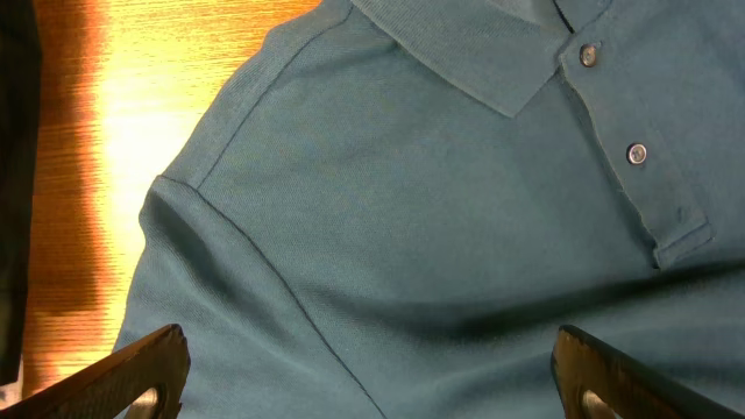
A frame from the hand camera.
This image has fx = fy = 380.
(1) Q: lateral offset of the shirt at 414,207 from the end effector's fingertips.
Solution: I'd say 0.023 metres to the right.
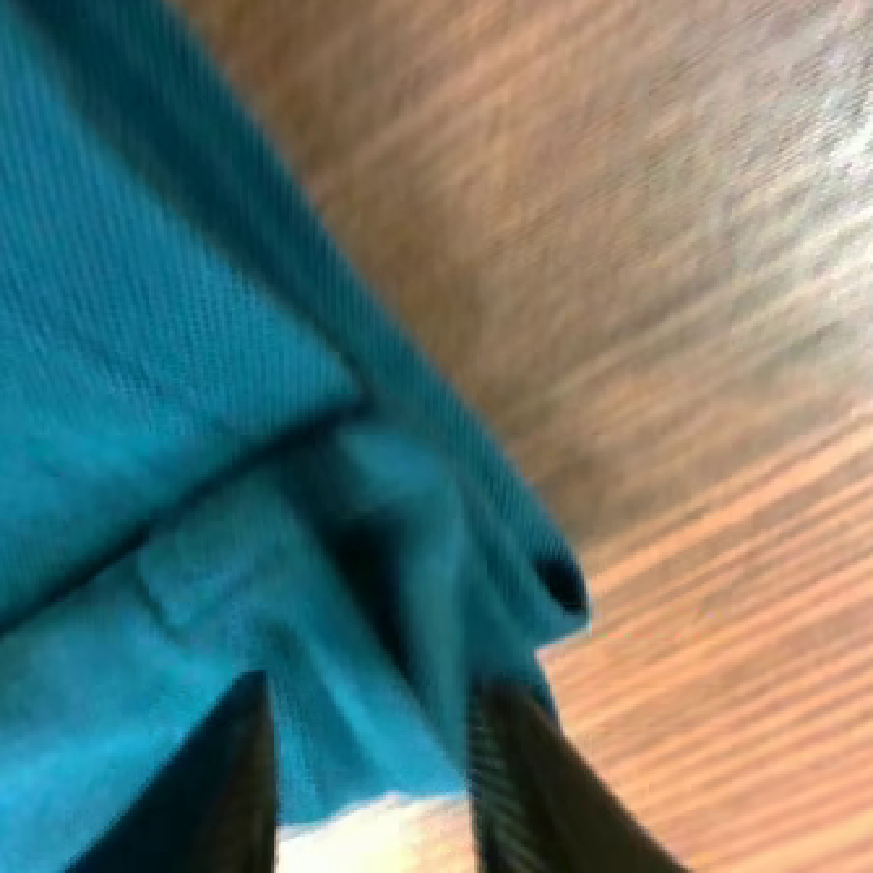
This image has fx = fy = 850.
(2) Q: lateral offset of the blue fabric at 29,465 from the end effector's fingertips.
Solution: I'd say 0.052 metres to the left.
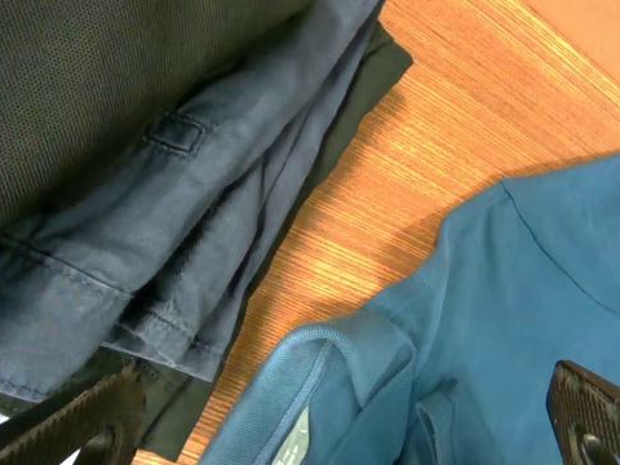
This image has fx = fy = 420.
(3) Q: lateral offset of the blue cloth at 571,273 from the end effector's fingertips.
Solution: I'd say 0.167 metres to the right.
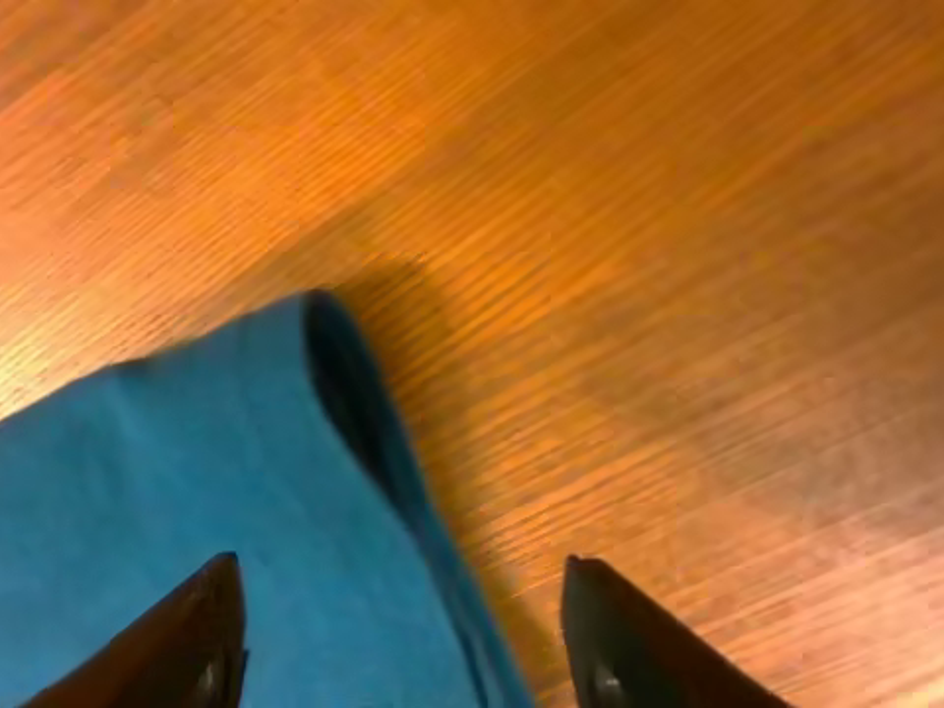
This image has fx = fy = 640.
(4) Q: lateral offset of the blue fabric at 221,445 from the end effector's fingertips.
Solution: I'd say 0.051 metres to the left.
